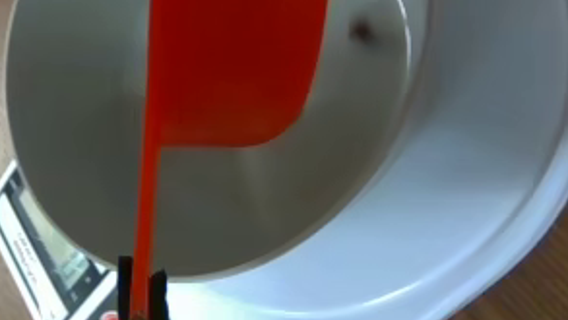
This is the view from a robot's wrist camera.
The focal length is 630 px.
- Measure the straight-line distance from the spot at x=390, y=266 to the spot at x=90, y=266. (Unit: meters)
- 0.119m.
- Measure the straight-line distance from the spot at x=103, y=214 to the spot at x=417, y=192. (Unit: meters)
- 0.081m.
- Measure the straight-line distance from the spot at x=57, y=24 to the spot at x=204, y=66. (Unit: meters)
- 0.101m.
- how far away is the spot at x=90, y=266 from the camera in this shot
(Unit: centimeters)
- 23.4cm.
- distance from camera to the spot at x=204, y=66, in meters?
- 0.100m.
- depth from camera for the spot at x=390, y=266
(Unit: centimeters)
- 17.1cm.
